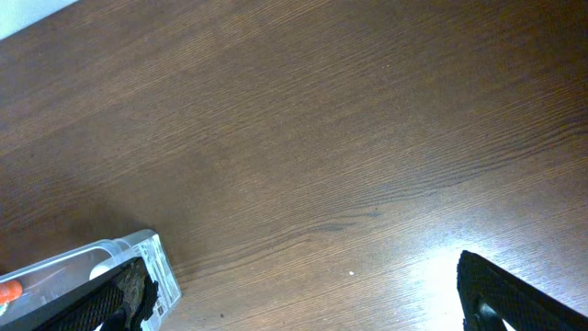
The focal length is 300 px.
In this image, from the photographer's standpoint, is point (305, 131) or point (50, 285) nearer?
point (305, 131)

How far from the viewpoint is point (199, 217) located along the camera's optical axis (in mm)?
404

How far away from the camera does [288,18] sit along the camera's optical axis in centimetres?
38.0

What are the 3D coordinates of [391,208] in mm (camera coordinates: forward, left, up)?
(379, -128, -56)

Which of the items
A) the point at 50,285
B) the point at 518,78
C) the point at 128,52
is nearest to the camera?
the point at 518,78

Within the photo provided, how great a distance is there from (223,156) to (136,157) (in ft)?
0.41

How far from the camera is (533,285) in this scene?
36.8 cm

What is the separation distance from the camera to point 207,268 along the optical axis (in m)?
0.41

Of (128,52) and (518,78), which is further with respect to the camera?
(128,52)

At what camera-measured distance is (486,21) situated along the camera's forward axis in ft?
1.18

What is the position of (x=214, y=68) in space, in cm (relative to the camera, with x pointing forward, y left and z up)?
(39.2, 10.1, 12.6)

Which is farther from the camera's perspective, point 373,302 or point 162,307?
point 373,302

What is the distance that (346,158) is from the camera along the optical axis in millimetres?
381

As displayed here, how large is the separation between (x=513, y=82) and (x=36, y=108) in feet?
2.08

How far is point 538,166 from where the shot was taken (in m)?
0.36

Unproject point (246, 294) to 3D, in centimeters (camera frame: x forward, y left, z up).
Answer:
(40.3, 6.0, -17.7)

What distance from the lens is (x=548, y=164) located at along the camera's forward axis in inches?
14.13

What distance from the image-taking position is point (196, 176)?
0.40 metres

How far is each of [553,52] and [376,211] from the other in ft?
0.93

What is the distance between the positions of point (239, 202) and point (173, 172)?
3.93 inches

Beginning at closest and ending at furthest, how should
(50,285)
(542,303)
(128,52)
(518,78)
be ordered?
1. (542,303)
2. (518,78)
3. (128,52)
4. (50,285)

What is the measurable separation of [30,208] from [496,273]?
55.6 cm

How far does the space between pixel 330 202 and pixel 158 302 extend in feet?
0.79
